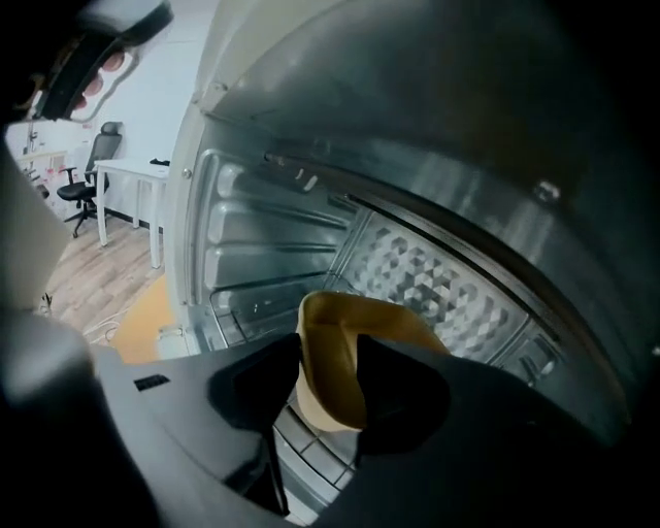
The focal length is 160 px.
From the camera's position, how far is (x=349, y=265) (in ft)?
0.912

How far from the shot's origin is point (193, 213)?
8.7cm

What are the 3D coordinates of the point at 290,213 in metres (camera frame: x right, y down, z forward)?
(-0.041, -0.047, 0.149)

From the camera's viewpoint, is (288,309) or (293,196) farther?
(288,309)

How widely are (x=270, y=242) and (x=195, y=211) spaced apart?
0.075 m

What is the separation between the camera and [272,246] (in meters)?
0.157

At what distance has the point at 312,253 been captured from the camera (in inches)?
8.44

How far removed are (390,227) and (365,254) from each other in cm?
5.9

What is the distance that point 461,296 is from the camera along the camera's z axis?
0.565ft

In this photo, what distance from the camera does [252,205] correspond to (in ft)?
0.380

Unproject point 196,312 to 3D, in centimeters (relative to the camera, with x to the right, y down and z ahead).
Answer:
(-13.9, 5.3, 12.6)

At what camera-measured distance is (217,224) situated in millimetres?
103

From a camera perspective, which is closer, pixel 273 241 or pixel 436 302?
pixel 273 241

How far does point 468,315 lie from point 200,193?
0.313 metres

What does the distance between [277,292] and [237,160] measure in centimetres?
16.5

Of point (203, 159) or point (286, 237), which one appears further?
point (286, 237)

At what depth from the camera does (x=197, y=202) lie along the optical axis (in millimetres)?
85
